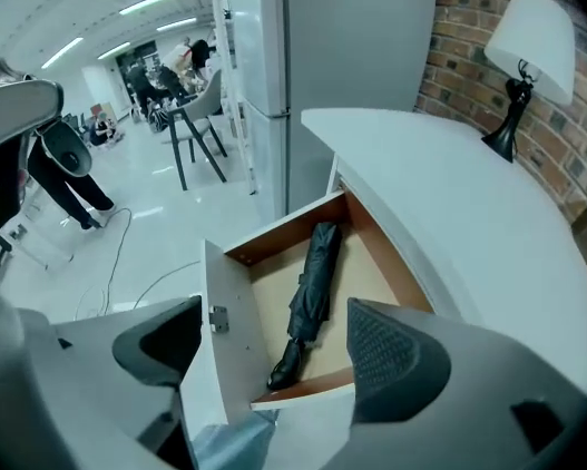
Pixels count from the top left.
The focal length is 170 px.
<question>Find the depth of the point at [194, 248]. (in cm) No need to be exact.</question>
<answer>91</answer>
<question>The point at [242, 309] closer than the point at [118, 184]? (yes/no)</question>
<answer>Yes.</answer>
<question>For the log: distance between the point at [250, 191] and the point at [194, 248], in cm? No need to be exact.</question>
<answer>56</answer>
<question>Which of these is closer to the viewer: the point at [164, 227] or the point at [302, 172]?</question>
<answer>point at [302, 172]</answer>
